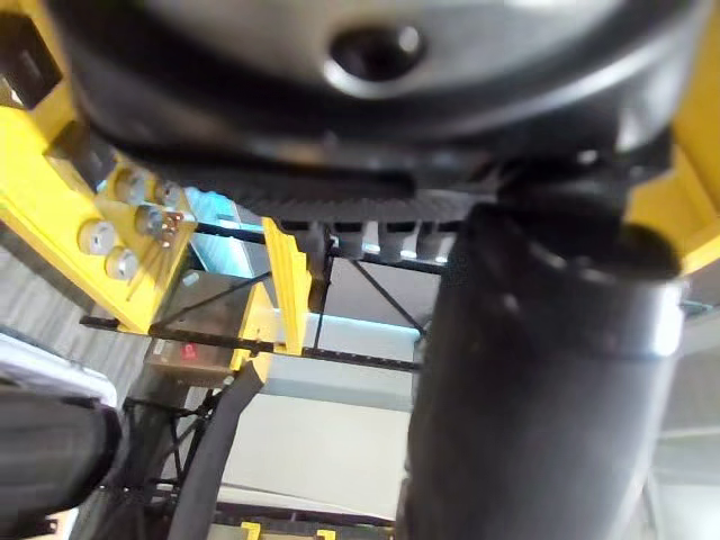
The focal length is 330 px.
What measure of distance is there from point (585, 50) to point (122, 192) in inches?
40.50

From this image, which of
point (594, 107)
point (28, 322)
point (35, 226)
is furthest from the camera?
point (28, 322)

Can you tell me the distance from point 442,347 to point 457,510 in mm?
32

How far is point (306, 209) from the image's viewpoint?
0.232 ft

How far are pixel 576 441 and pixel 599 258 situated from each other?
2.8 centimetres

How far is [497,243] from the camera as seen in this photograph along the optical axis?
51mm

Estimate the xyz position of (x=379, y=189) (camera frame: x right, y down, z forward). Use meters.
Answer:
(0.001, -0.018, 0.062)

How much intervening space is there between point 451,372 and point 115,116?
0.064 metres

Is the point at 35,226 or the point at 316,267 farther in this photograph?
the point at 35,226

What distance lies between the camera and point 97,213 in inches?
30.30

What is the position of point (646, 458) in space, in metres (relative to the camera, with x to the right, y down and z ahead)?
(0.042, 0.026, 0.052)

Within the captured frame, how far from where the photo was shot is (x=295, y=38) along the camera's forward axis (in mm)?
39

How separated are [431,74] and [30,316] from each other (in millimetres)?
1480

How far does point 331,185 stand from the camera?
60 millimetres

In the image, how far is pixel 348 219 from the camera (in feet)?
0.259

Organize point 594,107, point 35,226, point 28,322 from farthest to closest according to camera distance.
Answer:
point 28,322, point 35,226, point 594,107

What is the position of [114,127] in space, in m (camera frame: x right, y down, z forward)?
(-0.036, -0.022, 0.046)

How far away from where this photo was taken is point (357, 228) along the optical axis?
98 mm

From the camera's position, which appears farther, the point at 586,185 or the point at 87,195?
the point at 87,195

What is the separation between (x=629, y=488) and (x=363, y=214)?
0.068 m

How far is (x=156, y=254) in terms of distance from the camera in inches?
38.76

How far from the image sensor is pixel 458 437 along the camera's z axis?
6.2 centimetres
